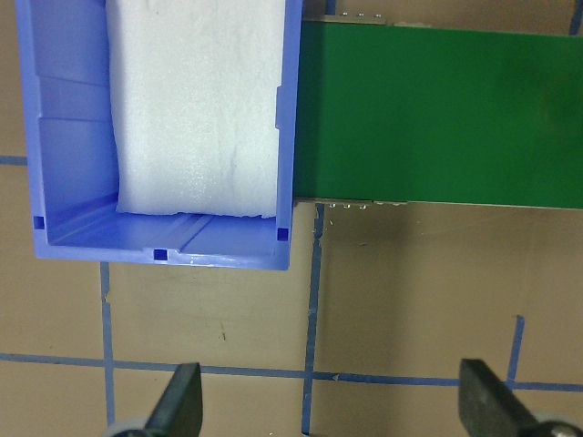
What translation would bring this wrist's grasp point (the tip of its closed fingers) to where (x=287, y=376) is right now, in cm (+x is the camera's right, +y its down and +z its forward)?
(-2.0, 12.9, 34.4)

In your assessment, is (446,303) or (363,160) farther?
(446,303)

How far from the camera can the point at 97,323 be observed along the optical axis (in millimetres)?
495

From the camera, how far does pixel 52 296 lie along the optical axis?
48.9 cm

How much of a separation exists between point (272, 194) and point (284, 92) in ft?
0.460

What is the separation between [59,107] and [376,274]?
34.7cm

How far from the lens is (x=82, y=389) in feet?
1.687

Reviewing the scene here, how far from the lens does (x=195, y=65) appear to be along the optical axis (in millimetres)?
400

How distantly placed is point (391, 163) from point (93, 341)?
0.398 metres

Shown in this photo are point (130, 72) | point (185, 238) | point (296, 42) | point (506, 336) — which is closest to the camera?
point (296, 42)

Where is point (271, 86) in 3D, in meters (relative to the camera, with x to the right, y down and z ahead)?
(-0.021, -0.127, 0.403)

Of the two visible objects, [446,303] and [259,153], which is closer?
[259,153]

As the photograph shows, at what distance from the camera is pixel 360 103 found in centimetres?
36.8

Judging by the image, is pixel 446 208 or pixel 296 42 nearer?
pixel 296 42

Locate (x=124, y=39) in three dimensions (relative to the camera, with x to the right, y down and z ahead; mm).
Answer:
(-160, -170, 397)

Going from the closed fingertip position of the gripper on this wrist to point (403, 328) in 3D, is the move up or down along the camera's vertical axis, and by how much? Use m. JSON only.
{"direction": "down", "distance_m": 0.068}

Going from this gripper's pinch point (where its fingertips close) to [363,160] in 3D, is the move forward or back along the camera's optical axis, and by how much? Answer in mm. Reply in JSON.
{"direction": "forward", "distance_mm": 217}

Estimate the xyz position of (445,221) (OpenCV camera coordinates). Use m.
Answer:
(0.166, 0.002, 0.462)

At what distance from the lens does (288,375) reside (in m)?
0.504

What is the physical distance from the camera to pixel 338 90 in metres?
0.366

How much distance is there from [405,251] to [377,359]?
135 mm

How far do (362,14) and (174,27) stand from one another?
182 mm

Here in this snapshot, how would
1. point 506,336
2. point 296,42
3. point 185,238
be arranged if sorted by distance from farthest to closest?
point 506,336 > point 185,238 > point 296,42

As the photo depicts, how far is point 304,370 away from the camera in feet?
1.650

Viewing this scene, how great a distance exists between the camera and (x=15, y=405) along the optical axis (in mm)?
521

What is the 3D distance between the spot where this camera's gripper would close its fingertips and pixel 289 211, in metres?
0.175

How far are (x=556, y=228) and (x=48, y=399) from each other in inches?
24.76
